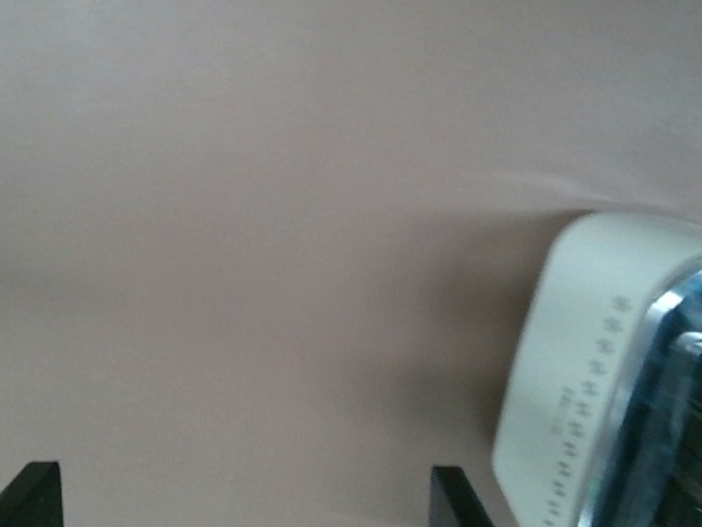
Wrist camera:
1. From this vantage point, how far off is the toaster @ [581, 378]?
0.396 m
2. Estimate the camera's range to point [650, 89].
0.488 m
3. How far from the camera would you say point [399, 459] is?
0.542 m
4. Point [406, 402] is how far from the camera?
0.531 m
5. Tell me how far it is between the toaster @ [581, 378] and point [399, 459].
0.201 m
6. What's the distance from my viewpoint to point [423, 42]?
0.474 m
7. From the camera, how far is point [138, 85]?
0.471 m
